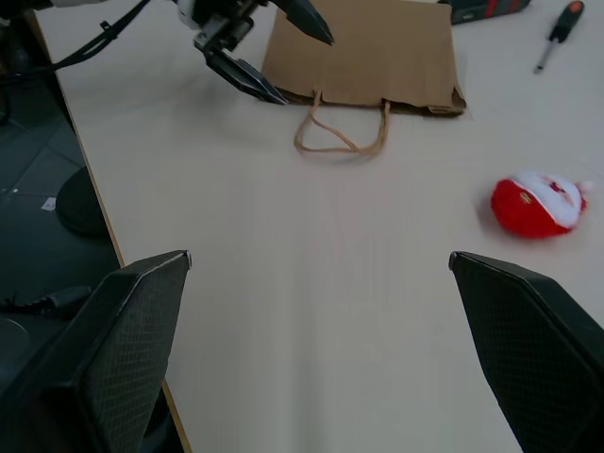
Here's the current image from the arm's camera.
1. ok so the spot at pixel 315,143 and the spot at pixel 298,289, which one is further away from the camera in this shot
The spot at pixel 315,143 is further away.
2. Say how far the spot at pixel 525,339 is from the spot at pixel 298,289. Give it in inches.
Roughly 8.1 inches.
3. Is the spot at pixel 298,90 further away from the camera than the spot at pixel 525,339? True or false?
true
4. What's the depth of the spot at pixel 428,55 in this frame? Give it in inches.
I'd estimate 15.9 inches.
5. In terms of distance from the camera, does the spot at pixel 292,413 exceed the spot at pixel 514,318? True or false?
true
